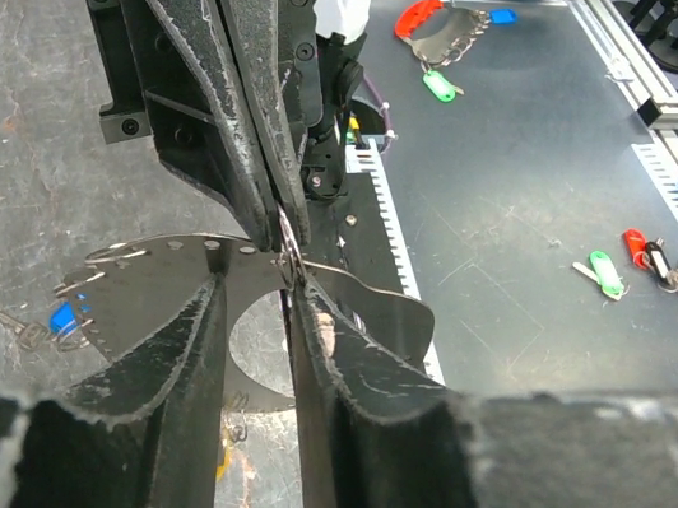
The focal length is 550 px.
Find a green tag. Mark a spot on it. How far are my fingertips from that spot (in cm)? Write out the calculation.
Where the fingertips would meet: at (256, 283), depth ≈ 14.9 cm
Green tag: at (605, 270), depth ≈ 56.3 cm
Forward = object depth - fingertip depth = 56.3 - 14.9 = 41.4 cm
Right of the fingertips ≈ 35.5 cm
Down from the fingertips ≈ 3.9 cm
Straight-line distance = sqrt(forward^2 + right^2 + down^2) = sqrt(41.4^2 + 35.5^2 + 3.9^2) = 54.7 cm
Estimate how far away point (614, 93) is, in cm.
73.6
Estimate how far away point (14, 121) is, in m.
0.580
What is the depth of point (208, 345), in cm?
10.1
